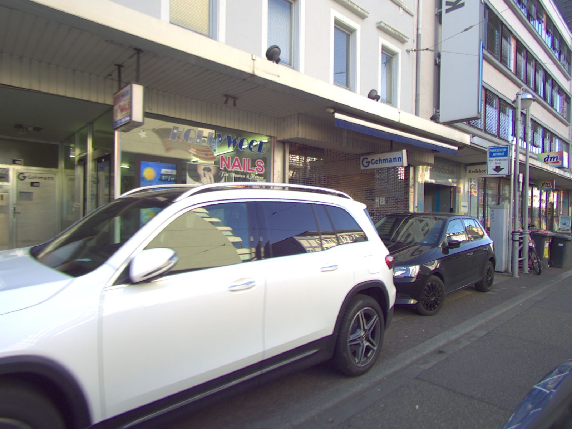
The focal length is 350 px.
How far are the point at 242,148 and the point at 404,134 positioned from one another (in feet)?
13.3

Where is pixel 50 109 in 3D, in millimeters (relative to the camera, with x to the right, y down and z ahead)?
(-4089, -1758, 5868)

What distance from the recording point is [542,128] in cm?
2407

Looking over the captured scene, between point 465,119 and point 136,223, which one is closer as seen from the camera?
point 136,223

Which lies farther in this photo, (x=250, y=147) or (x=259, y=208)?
(x=250, y=147)

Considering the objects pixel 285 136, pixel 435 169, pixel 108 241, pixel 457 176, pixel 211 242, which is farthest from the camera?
pixel 457 176

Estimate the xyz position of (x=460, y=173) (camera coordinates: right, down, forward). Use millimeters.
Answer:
(7196, -1651, 15279)

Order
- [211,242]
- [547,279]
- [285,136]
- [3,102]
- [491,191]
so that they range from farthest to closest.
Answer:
1. [491,191]
2. [547,279]
3. [285,136]
4. [3,102]
5. [211,242]

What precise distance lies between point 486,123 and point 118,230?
18511 millimetres

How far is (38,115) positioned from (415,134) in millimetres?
8332

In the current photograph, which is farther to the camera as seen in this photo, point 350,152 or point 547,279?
point 350,152

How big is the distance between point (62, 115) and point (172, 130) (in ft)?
6.98

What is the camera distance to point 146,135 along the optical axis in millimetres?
5997

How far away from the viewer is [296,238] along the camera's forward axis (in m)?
3.36

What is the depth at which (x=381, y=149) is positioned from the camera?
9.79 metres

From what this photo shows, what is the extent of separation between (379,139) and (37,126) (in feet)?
26.8

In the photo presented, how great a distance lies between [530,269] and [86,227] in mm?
10399

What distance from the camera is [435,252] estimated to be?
557 centimetres

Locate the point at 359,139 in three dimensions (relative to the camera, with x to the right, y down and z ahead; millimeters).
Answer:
(1835, -1817, 9075)

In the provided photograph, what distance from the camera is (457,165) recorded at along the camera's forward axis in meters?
15.0

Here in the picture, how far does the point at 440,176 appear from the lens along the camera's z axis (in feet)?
45.4

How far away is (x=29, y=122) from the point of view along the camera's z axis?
269 inches

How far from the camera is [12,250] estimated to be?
2.42m
